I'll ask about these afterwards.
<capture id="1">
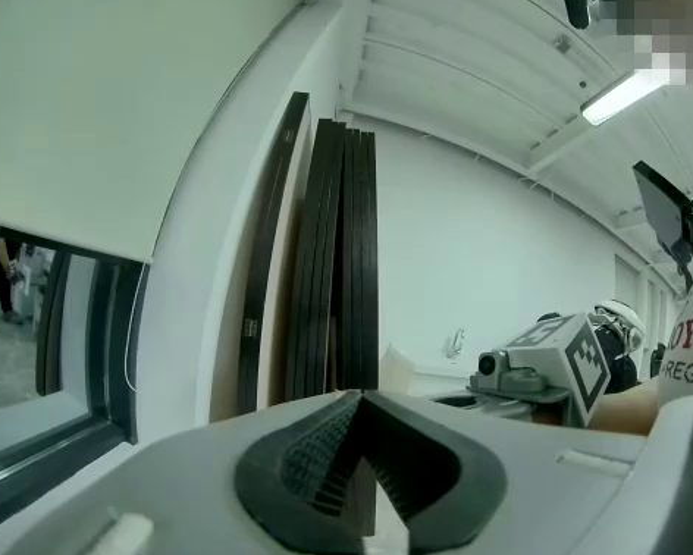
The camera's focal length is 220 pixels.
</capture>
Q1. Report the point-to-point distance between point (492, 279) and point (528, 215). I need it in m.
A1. They're about 0.86 m apart.

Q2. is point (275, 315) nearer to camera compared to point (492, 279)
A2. yes

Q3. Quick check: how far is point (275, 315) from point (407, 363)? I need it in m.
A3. They're about 0.87 m apart.

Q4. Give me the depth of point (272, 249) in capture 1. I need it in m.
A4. Looks like 0.63 m.

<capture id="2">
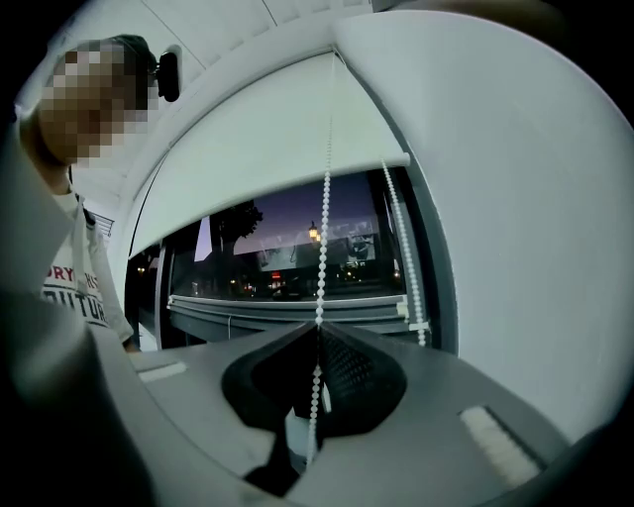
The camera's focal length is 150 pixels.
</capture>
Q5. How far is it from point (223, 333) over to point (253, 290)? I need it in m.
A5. It comes to 0.16 m.

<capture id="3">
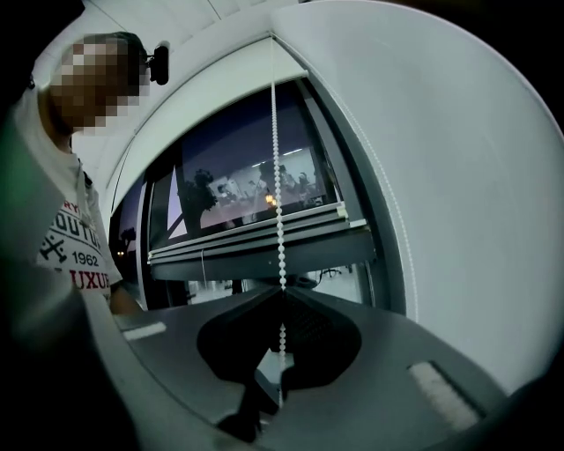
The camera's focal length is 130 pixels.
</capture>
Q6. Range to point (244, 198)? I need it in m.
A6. Around 0.36 m.

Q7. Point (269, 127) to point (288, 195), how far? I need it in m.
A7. Around 0.26 m, point to point.

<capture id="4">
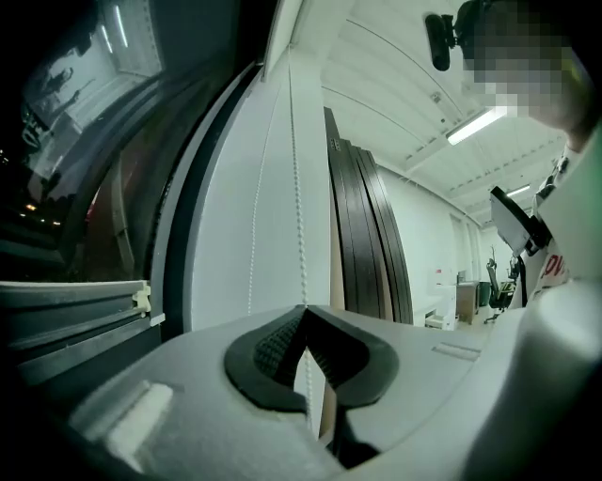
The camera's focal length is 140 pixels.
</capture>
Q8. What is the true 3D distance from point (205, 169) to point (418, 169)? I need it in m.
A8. Somewhere around 2.96 m.

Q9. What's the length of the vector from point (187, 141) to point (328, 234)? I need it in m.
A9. About 0.30 m apart.

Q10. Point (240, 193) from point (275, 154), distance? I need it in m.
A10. approx 0.12 m

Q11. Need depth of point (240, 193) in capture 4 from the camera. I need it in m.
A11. Looks like 0.24 m.

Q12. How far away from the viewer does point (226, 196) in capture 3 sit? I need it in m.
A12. Maybe 0.38 m.

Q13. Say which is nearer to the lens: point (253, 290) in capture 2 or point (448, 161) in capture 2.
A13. Point (448, 161) in capture 2 is closest.

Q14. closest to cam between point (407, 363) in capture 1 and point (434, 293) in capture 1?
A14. It looks like point (407, 363) in capture 1 is nearer.

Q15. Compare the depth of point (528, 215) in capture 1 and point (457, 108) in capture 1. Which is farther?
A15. Point (528, 215) in capture 1 is the more distant one.

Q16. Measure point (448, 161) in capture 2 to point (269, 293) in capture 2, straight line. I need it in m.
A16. Approximately 0.40 m.

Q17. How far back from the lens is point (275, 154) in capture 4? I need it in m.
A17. The depth is 0.28 m.

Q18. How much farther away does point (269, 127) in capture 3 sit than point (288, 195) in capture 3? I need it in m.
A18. Roughly 0.06 m.

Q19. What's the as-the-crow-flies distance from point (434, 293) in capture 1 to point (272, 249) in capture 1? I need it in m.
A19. Around 1.36 m.

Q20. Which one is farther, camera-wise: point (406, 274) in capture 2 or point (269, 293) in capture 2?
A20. Farther: point (269, 293) in capture 2

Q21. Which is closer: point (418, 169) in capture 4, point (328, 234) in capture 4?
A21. Pretty sure it's point (328, 234) in capture 4.

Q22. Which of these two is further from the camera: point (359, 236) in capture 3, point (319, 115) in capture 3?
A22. Point (319, 115) in capture 3, it's more distant.

